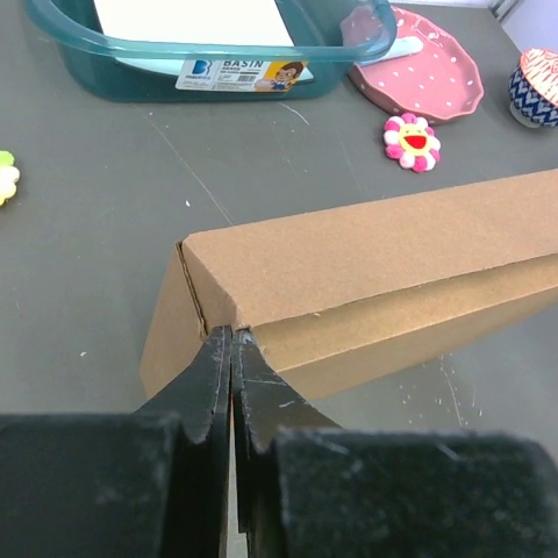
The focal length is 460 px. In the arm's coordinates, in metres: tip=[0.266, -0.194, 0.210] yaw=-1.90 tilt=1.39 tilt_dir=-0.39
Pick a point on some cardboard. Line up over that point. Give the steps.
Cardboard: at (351, 295)
Where the gripper would land: (158, 439)
Gap right in the image ≈ 0.045 m
Gap up in the image ≈ 0.021 m
Image right, in the arm's axes = (cos(yaw), sin(yaw)) = (cos(-1.90), sin(-1.90)) = (-0.323, -0.946)
Image up, in the arm's axes = (-sin(yaw), cos(yaw)) = (0.946, -0.323)
Move = gap right × image right + gap up × image up = 0.045 × (-0.323, -0.946) + 0.021 × (0.946, -0.323) = (0.005, -0.049) m
Target = tip + move = (0.266, -0.194) + (0.005, -0.049) = (0.271, -0.243) m
Length of the move = √(0.005² + (-0.049)²) = 0.049 m
Lined up to begin with (within 0.02 m)? 0.049 ≥ 0.02, so no
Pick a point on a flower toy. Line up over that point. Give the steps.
Flower toy: at (410, 140)
Where the gripper would land: (158, 439)
Gap right in the image ≈ 0.248 m
Gap up in the image ≈ 0.322 m
Image right, in the arm's axes = (cos(yaw), sin(yaw)) = (cos(-1.90), sin(-1.90)) = (-0.323, -0.946)
Image up, in the arm's axes = (-sin(yaw), cos(yaw)) = (0.946, -0.323)
Move = gap right × image right + gap up × image up = 0.248 × (-0.323, -0.946) + 0.322 × (0.946, -0.323) = (0.225, -0.339) m
Target = tip + move = (0.266, -0.194) + (0.225, -0.339) = (0.491, -0.533) m
Length of the move = √(0.225² + (-0.339)²) = 0.407 m
Lined up to begin with (within 0.02 m)? 0.407 ≥ 0.02, so no
